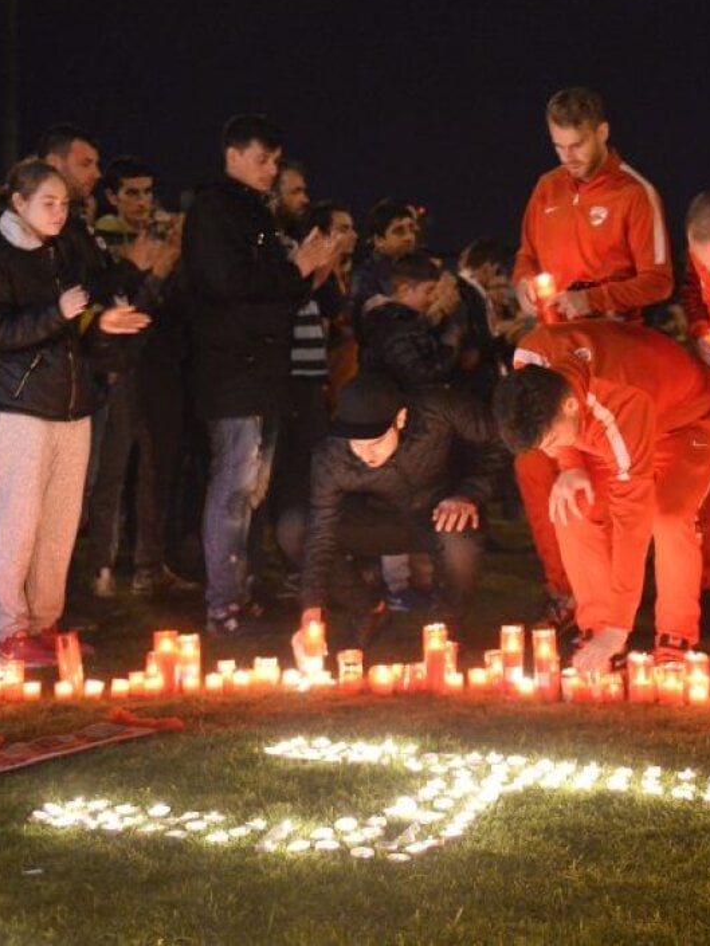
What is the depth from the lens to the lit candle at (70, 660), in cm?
656.6
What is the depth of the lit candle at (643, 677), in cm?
627.3
